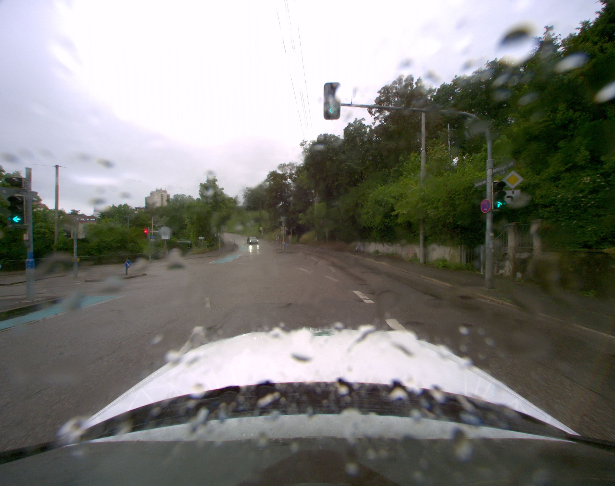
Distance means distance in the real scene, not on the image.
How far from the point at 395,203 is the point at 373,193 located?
3037mm

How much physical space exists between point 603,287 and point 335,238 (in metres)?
30.0

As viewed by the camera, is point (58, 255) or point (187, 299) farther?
point (58, 255)

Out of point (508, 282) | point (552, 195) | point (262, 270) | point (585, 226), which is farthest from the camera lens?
point (262, 270)

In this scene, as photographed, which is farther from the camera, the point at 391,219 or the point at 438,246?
the point at 391,219

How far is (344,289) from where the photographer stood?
752 centimetres

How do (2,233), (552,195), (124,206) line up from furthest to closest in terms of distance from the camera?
(124,206), (2,233), (552,195)

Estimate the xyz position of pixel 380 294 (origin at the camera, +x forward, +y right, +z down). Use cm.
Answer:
(687, 204, 156)

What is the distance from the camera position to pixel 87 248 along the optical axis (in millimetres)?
22279

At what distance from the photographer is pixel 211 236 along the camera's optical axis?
35.1 m

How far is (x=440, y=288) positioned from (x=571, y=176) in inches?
188

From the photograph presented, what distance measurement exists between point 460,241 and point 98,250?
30072 mm

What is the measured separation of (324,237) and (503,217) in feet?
90.7

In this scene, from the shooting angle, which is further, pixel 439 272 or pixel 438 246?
pixel 438 246

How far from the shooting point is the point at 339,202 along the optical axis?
3031 centimetres

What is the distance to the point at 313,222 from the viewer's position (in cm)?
4013

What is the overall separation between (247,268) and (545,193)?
13.3 metres

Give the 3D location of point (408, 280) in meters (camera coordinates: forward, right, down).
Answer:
(9.29, 3.92, 1.53)

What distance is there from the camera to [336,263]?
15947 mm

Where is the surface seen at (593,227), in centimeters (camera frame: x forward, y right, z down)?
(592, 725, -35)

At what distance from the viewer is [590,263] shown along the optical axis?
6.00 meters

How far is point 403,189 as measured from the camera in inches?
704

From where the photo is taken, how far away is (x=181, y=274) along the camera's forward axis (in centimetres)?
1255
